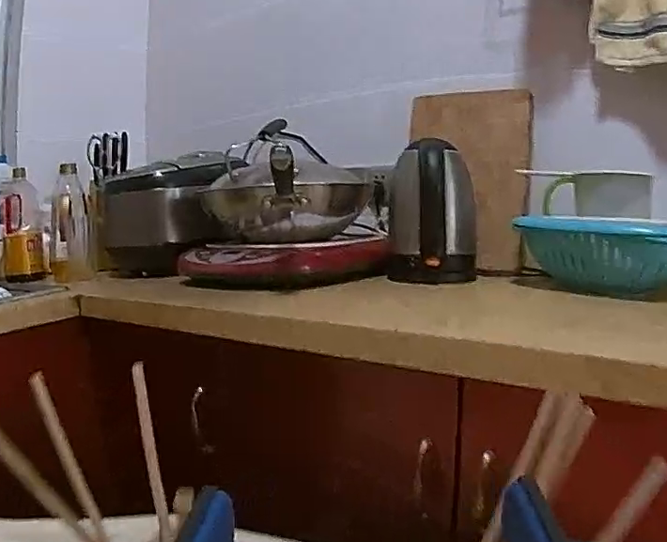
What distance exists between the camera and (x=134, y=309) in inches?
33.72

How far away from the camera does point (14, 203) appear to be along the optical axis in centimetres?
122.0

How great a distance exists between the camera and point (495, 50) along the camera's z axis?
106.2 centimetres

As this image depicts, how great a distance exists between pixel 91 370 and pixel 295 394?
19.66 inches

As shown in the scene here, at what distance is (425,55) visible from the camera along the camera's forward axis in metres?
1.15

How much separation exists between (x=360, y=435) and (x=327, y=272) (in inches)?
12.54

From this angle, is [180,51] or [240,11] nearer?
[240,11]

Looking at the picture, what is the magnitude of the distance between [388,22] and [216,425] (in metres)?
0.92

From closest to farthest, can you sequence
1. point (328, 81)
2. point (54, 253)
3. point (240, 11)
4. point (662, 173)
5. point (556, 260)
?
point (556, 260), point (662, 173), point (54, 253), point (328, 81), point (240, 11)

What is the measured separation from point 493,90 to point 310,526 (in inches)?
33.36

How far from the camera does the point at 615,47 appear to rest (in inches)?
34.10

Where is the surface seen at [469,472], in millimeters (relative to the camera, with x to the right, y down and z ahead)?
(142, 209, 563)

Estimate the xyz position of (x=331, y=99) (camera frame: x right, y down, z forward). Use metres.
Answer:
(-0.008, -0.401, 1.300)

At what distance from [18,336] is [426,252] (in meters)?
0.69

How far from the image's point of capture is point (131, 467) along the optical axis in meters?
0.95

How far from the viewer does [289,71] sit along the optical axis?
136.6 cm

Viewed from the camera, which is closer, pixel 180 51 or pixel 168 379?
pixel 168 379

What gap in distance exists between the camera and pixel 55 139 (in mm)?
1479

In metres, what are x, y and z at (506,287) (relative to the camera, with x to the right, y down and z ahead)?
(0.262, 0.022, 0.847)

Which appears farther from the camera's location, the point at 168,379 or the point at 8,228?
the point at 8,228

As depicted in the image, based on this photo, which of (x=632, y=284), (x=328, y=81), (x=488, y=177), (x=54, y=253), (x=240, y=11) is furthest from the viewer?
(x=240, y=11)

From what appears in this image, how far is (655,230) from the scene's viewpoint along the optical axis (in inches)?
26.80

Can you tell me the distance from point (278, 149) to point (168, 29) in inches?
46.83
